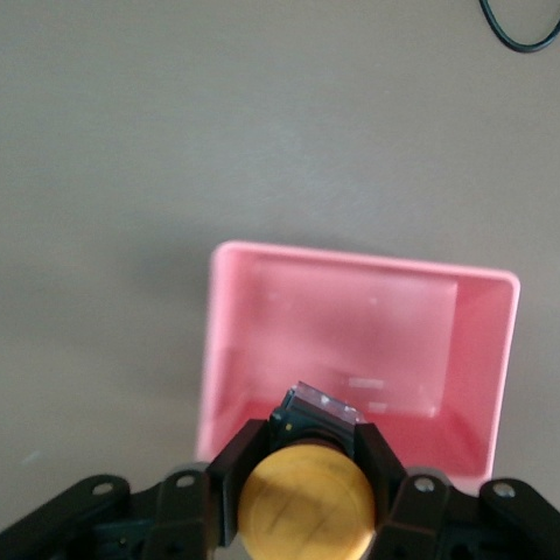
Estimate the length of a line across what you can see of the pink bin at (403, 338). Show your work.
Physical size ≈ 14.4 cm
Edge pixels: (206, 348), (503, 383)
Size in the image = √((503 - 206)² + (383 - 348)²) = 299 px
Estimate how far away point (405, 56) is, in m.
0.268
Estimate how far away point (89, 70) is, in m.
0.260
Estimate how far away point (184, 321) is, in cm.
27.7
